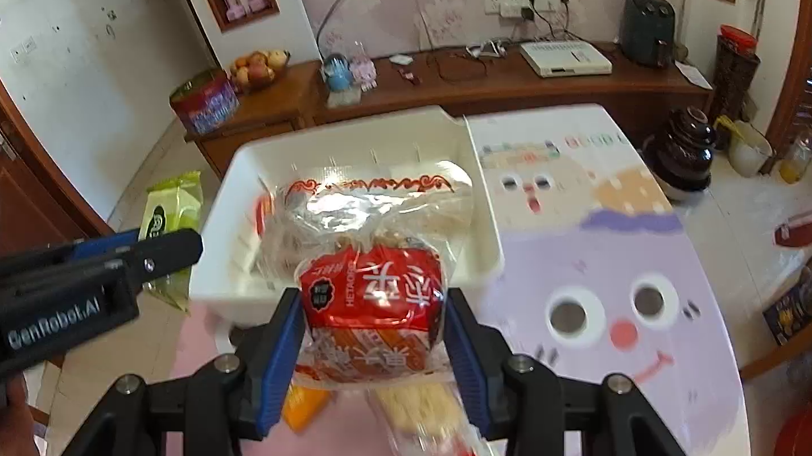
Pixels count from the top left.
How far should the red label near (371, 275) move left/right, up/down and forward/back, in the camera's frame, to reach where the pale cracker bag near (423, 406) is? (Unit: centimeters) Positive means right and up and forward. (4.1, -13.9, 12.9)
to bring the white bin near (485, 212) to the red label, closer to camera or farther from camera? closer
Image-space vertical direction needed to move the white bin near (485, 212) onto the pale cracker bag near (423, 406): up or down? down
